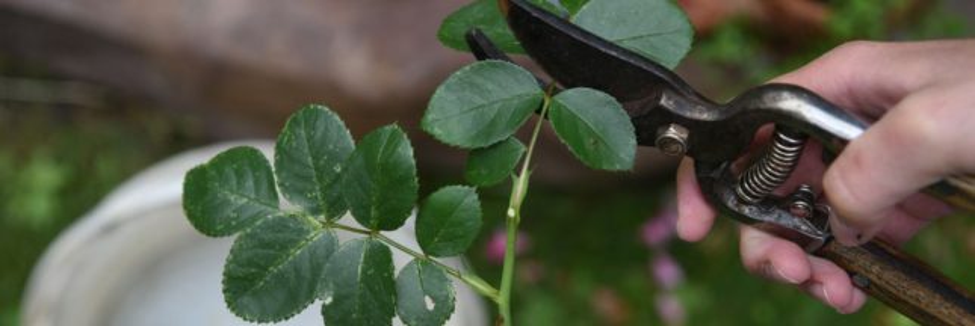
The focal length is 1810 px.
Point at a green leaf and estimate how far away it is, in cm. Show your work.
Location: (482, 104)
Opposite edges: (424, 127), (537, 82)
Apparent size = √((537 − 424)² + (127 − 82)²) = 122 px
True size ≈ 3.4 cm
Depth = focal length × true size ÷ apparent size = 1810 × 3.4 ÷ 122 = 50.4 cm
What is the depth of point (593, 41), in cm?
51.2
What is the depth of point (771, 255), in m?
0.58
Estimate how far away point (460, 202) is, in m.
0.52
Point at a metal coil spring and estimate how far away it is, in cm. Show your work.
Location: (771, 166)
Opposite edges: (742, 199), (798, 133)
Apparent size = √((798 − 742)² + (199 − 133)²) = 87 px
True size ≈ 2.5 cm
Depth = focal length × true size ÷ apparent size = 1810 × 2.5 ÷ 87 = 52.0 cm
